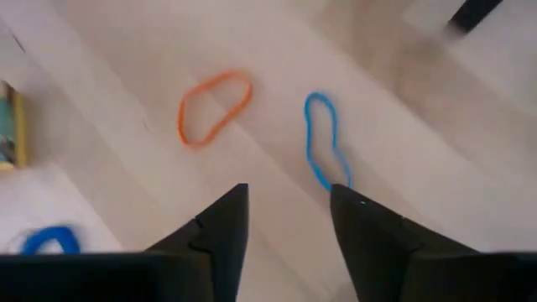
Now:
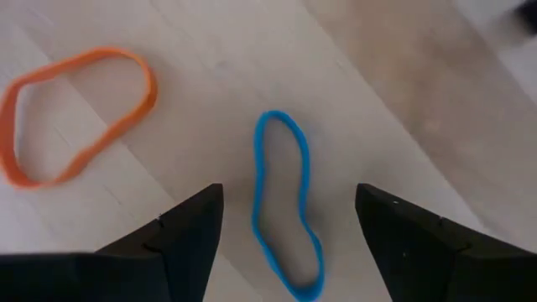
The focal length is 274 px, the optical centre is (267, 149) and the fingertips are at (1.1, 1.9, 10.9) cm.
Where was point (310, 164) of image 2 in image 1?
[337, 119]
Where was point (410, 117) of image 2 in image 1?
[395, 87]
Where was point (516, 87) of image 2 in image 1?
[460, 65]
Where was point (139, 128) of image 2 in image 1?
[243, 113]
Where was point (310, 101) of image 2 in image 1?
[333, 85]
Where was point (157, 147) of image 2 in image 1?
[253, 122]
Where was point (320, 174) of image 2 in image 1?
[343, 124]
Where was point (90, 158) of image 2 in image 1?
[218, 129]
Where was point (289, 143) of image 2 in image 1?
[324, 109]
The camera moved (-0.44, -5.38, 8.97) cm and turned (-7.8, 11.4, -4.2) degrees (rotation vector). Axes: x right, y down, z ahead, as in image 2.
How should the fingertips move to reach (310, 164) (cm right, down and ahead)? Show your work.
Same point in image 1: (337, 119)
Lens distortion: small
Without the rotation = (337, 119) rotated by (7.8, -11.4, 4.2) degrees = (285, 85)
Parallax in y = 85 - 164 = -79 px
Pixels from centre = 85 - 149 = -64 px
Depth = (focal length × move down - pixels from centre × move ahead) / parallax = (274 × (-5.38) - (-64) × 8.97) / (-79) = (-1474.12 - (-574.08)) / (-79) = -900.04 / (-79) = 11.4 cm
Right of the camera = (x - centre x) × depth / focal length = (310 - 267) × 11.4 / 274 = 1.8 cm
Down from the camera = (y - centre y) × depth / focal length = (164 - 149) × 11.4 / 274 = 0.6 cm
Offset = (right, down, depth) - fingertips = (1.8, 0.6, 11.4) - (1.1, 1.9, 10.9) = (0.7, -1.3, 0.5) cm
If I closed now, would that point be between the fingertips? maybe
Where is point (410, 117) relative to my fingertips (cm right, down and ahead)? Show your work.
Same point in image 1: (395, 87)
Lens distortion: small
Without the rotation = (395, 87) rotated by (7.8, -11.4, 4.2) degrees = (342, 60)
Parallax in x = 342 - 410 = -68 px
Pixels from centre = 342 - 267 = 75 px
Depth = (focal length × move right - pixels from centre × move ahead) / parallax = (274 × (-0.44) - 75 × 8.97) / (-68) = (-120.56 - 672.75) / (-68) = -793.31 / (-68) = 11.7 cm
Right of the camera = (x - centre x) × depth / focal length = (410 - 267) × 11.7 / 274 = 6.1 cm
Down from the camera = (y - centre y) × depth / focal length = (117 - 149) × 11.7 / 274 = -1.4 cm
Offset = (right, down, depth) - fingertips = (6.1, -1.4, 11.7) - (1.1, 1.9, 10.9) = (5.0, -3.3, 0.8) cm
If I closed now, would that point be between the fingertips? no
